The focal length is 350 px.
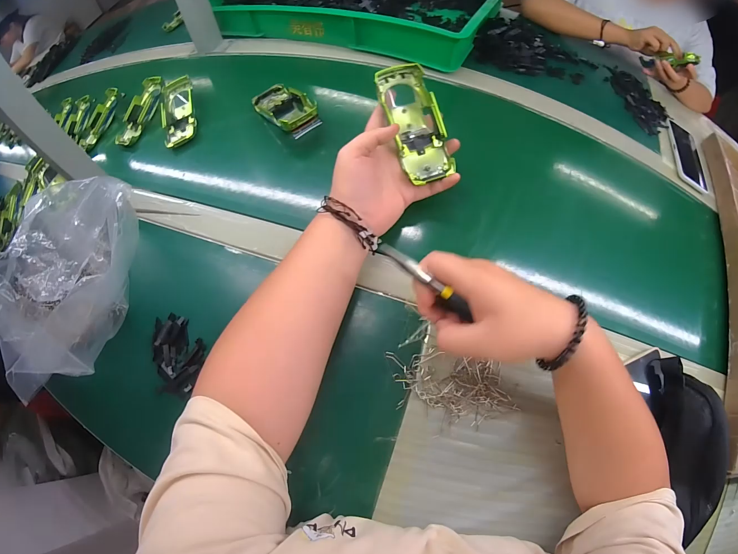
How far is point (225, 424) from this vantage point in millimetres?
234

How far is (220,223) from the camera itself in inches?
15.24

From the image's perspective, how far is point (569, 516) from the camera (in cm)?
25.5

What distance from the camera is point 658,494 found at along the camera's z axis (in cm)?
17.9

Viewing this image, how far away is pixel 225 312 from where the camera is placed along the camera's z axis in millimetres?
354

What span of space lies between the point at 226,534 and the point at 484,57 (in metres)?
0.663

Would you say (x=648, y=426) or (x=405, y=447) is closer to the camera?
(x=648, y=426)

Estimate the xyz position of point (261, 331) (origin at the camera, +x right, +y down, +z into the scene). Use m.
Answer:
(-0.088, 0.042, 0.268)

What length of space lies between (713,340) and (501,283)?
0.461 m

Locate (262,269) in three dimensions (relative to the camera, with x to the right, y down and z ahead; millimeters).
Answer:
(-120, -11, 373)

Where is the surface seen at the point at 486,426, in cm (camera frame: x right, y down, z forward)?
(11.4, 14.7, 30.3)

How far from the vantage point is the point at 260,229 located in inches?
15.06

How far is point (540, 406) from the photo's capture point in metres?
0.306

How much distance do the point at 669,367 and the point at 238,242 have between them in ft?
1.724

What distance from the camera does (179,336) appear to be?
1.146 ft

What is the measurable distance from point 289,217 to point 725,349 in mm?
676

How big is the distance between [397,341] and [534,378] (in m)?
0.149

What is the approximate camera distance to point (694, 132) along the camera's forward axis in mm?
426

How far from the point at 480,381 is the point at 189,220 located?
38.9cm

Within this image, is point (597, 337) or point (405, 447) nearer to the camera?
point (597, 337)
